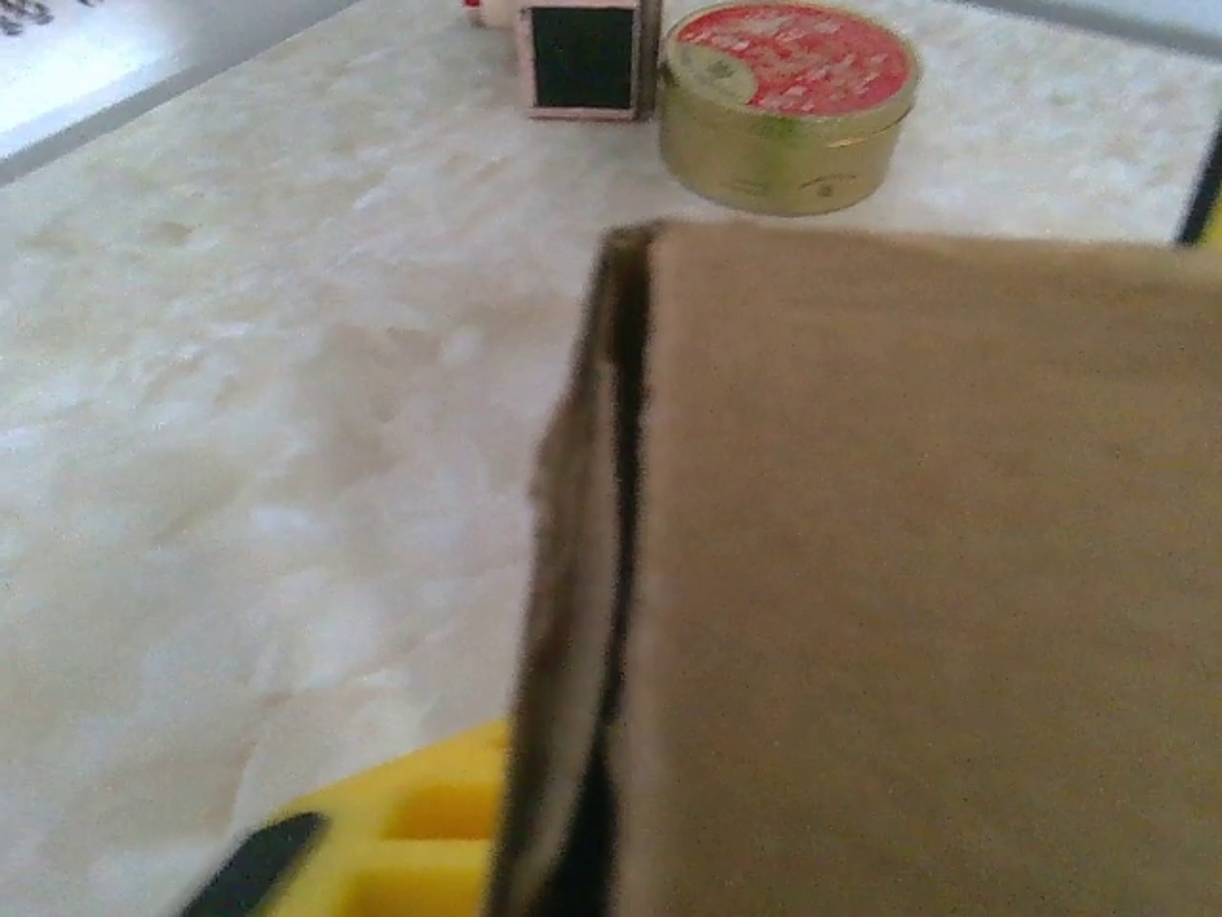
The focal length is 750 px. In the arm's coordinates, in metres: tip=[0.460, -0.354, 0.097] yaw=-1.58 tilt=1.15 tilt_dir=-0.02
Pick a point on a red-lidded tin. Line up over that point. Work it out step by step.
Red-lidded tin: at (787, 100)
Where the gripper would land: (593, 872)
Error right in the picture ≈ 0.065 m
Error up in the picture ≈ 0.238 m
Picture right, in the arm's axes = (cos(yaw), sin(yaw)) = (cos(-1.58), sin(-1.58)) = (-0.009, -1.000)
Picture up, in the arm's axes = (-sin(yaw), cos(yaw)) = (1.000, -0.009)
Move = error right × picture right + error up × picture up = 0.065 × (-0.009, -1.000) + 0.238 × (1.000, -0.009) = (0.237, -0.067) m
Goal = tip + move = (0.460, -0.354) + (0.237, -0.067) = (0.697, -0.421) m
Distance to move = √(0.237² + (-0.067)²) = 0.246 m
Already lined up (within 0.02 m)? 0.246 ≥ 0.02, so no
